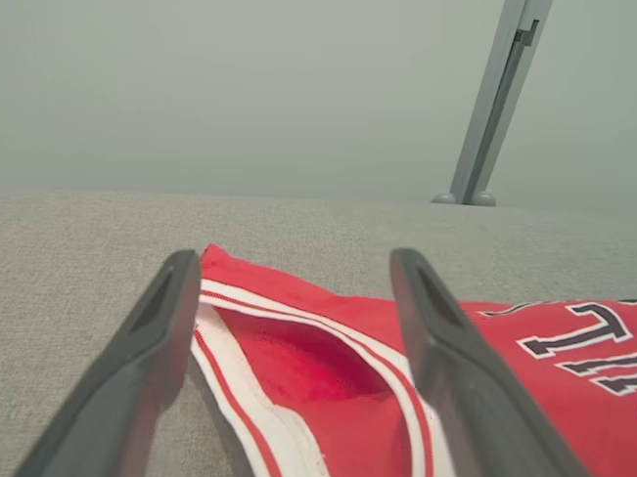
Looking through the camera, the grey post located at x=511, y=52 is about 67.5 centimetres away.
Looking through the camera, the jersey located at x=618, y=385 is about 19.4 centimetres away.
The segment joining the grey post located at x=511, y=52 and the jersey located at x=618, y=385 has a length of 59.9 centimetres.
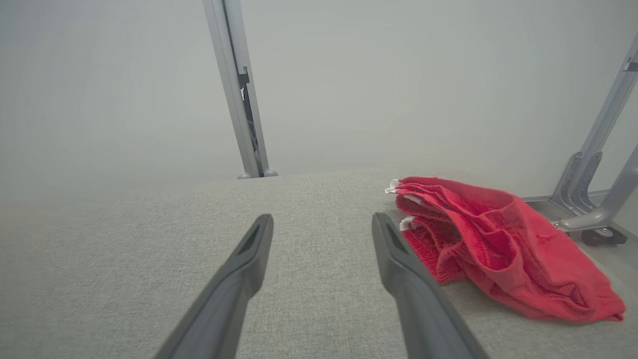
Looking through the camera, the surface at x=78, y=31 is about 49.0 centimetres away.
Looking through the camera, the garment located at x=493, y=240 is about 15.2 centimetres away.
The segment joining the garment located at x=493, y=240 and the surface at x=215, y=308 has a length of 16.3 centimetres.
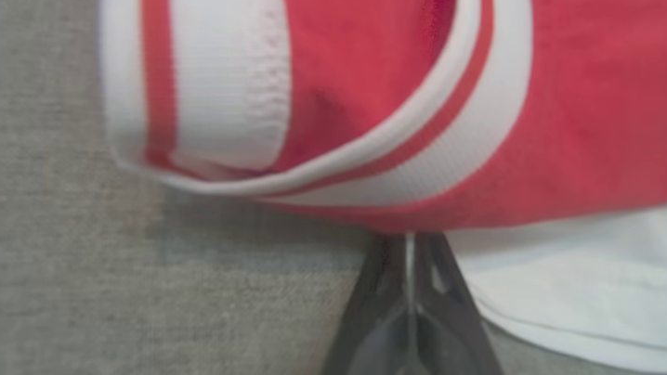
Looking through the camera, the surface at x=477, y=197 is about 7.9 centimetres away.
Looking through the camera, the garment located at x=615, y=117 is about 8.2 centimetres away.
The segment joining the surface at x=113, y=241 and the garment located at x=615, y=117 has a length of 9.8 centimetres.
